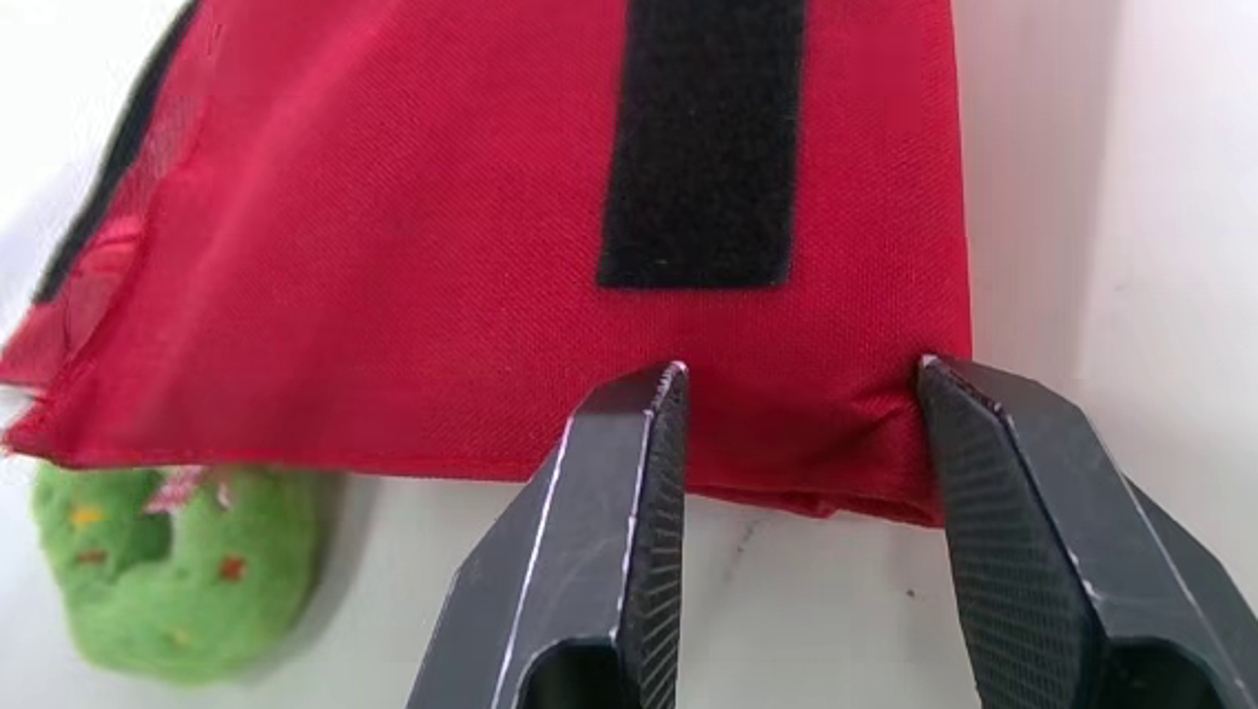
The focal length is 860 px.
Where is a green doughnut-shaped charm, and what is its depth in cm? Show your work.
Pixel: (180, 597)
Endpoints: (174, 681), (176, 506)
Size in the image = √((176 − 174)² + (681 − 506)²) = 175 px
Actual size ≈ 3.5 cm
Depth = focal length × actual size ÷ size in the image = 860 × 3.5 ÷ 175 = 17.2 cm
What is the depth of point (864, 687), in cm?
10.4
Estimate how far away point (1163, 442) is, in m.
0.105
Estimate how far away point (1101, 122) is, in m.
0.128
